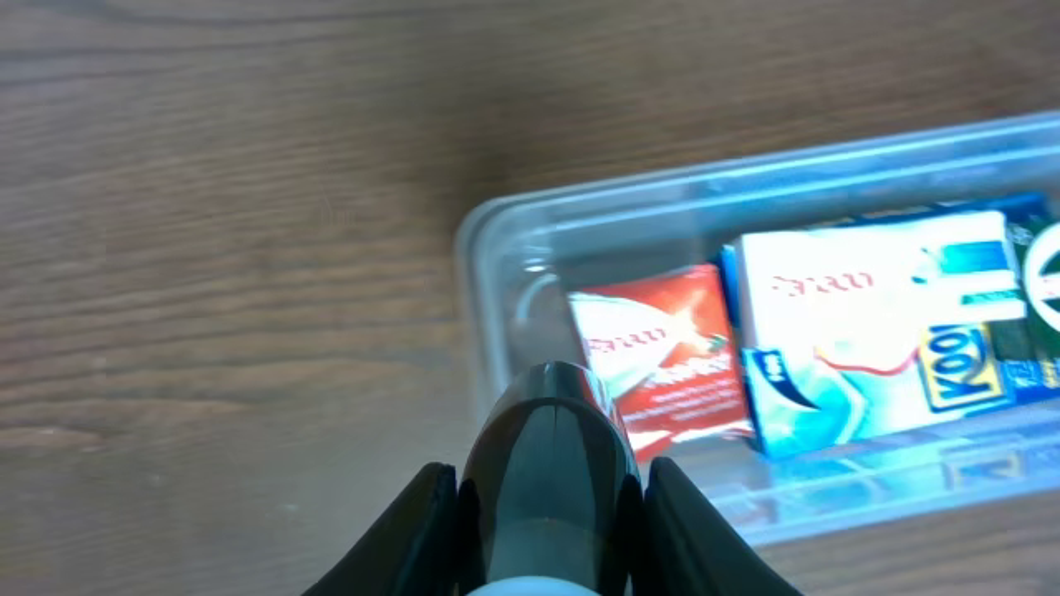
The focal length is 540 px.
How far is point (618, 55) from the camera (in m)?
0.308
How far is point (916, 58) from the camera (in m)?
0.315
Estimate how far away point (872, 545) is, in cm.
27.9
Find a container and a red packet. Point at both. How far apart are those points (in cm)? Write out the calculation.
Container: at (550, 242), depth: about 29.3 cm
Red packet: at (653, 322), depth: about 24.9 cm
Offset in the image plane: about 6.2 cm
Depth offset = 29.3 - 24.9 = 4.4 cm
Distance = sqrt(offset in the image plane^2 + depth offset^2) = sqrt(6.2^2 + 4.4^2) = 7.6 cm
